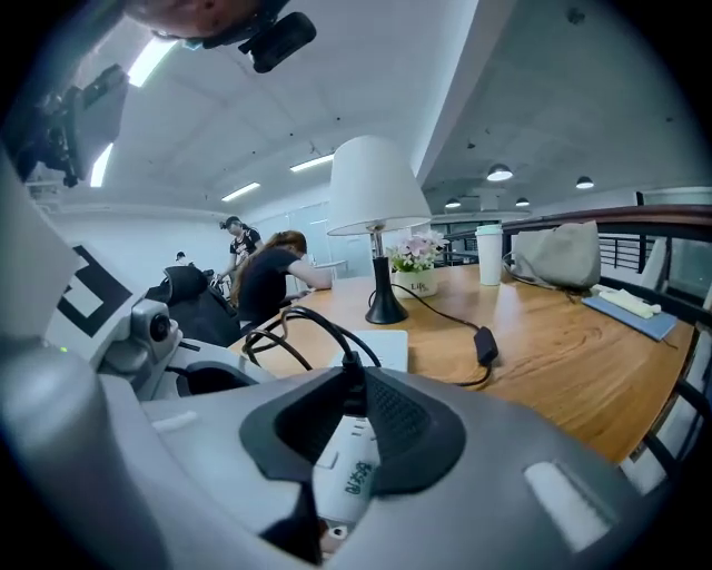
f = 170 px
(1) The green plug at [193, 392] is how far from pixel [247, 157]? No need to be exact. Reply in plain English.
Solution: I can't see the green plug here.
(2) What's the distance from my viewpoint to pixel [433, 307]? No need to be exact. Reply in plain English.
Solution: I'd estimate 0.4 m.
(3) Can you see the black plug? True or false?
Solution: true
